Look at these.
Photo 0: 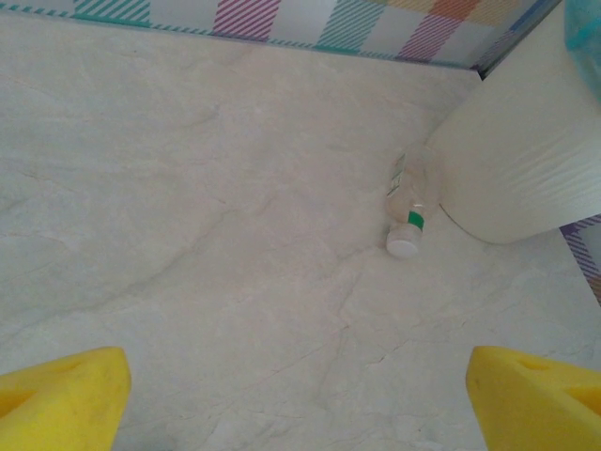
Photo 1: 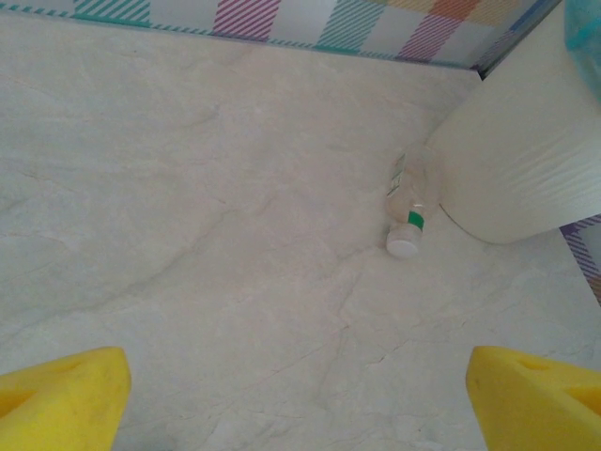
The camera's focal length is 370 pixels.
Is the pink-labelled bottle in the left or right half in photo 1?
right
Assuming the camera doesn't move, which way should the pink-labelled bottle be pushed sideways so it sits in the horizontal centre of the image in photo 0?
left
